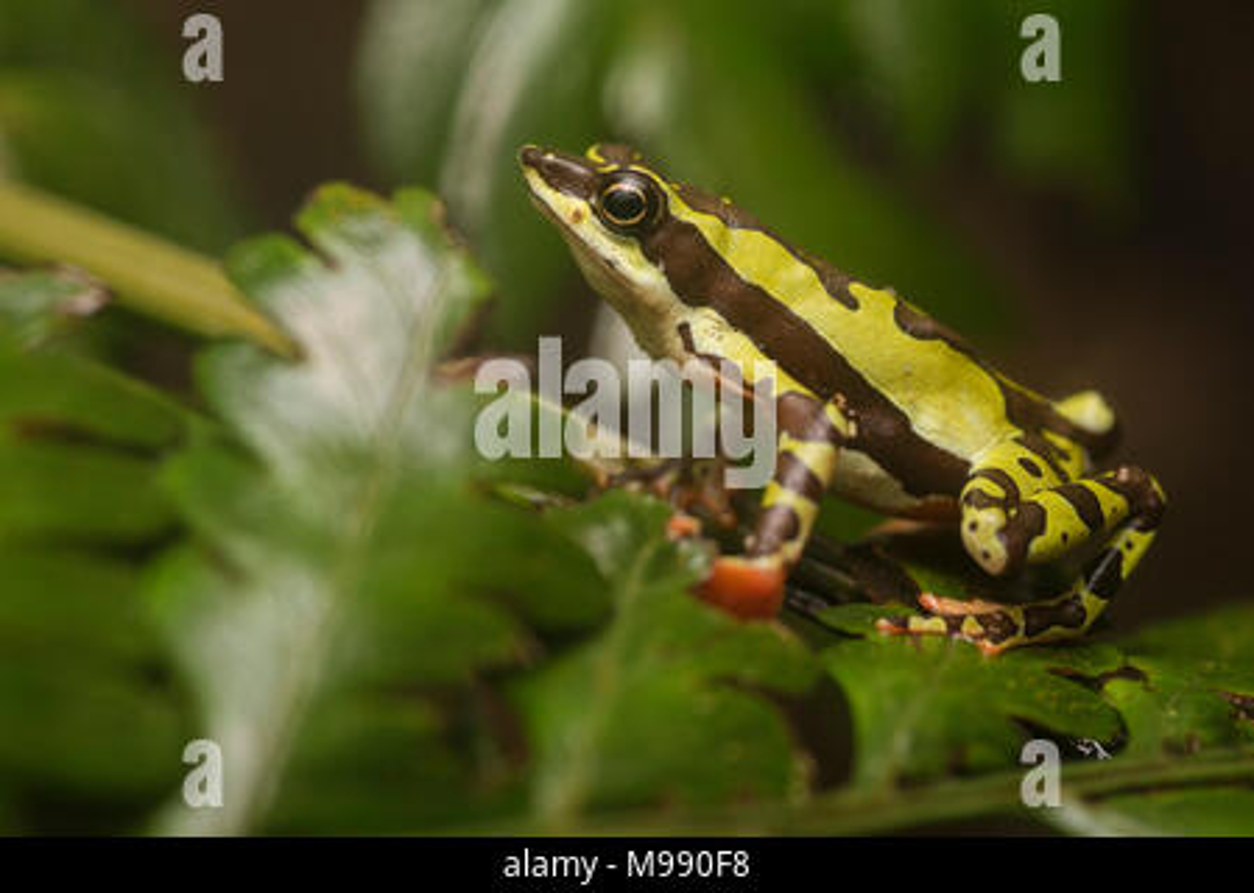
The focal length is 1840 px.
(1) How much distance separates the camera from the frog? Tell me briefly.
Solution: I'd say 0.098 metres.
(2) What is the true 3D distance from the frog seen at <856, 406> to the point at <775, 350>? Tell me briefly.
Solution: About 0.005 metres, straight-line.
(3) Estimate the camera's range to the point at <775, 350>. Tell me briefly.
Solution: I'd say 0.097 metres.
